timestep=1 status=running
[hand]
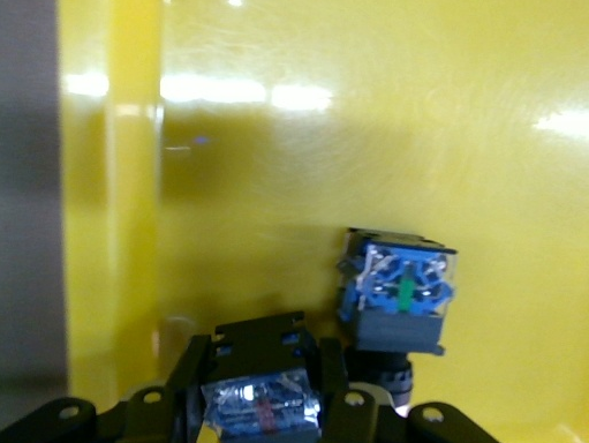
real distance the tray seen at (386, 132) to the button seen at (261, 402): 108 mm.
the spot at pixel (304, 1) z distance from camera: 158 mm.
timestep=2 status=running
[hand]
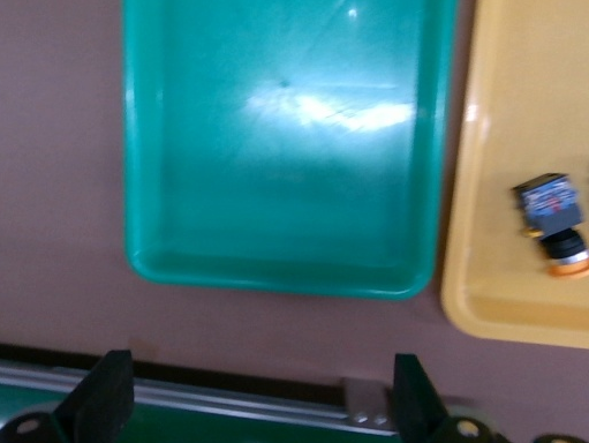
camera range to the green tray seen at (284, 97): 359 mm.
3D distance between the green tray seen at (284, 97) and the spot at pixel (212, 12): 89 mm.
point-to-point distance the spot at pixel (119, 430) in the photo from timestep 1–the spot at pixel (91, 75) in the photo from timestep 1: 110 mm.
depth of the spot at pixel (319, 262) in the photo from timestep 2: 382 mm.
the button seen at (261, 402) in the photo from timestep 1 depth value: 130 mm.
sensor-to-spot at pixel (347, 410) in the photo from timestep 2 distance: 355 mm.
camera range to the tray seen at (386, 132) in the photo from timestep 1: 175 mm.
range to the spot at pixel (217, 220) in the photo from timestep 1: 169 mm.
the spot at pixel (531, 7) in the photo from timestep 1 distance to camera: 175 mm.
